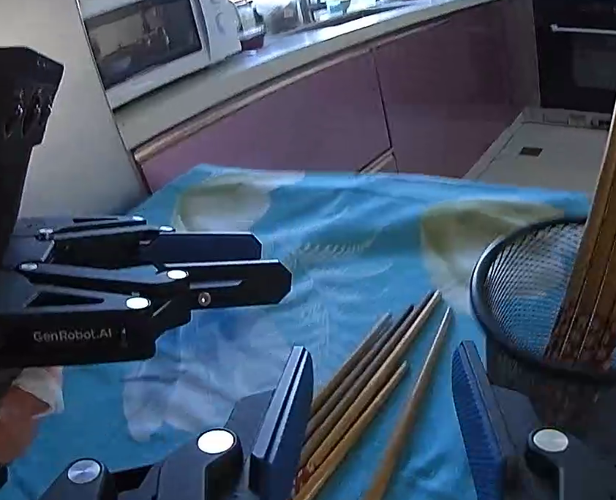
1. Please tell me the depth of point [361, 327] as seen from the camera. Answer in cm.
27.9
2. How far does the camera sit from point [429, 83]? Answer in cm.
138.2
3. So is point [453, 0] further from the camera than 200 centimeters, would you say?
no
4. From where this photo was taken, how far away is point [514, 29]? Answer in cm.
193.8
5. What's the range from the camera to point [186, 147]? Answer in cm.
76.2
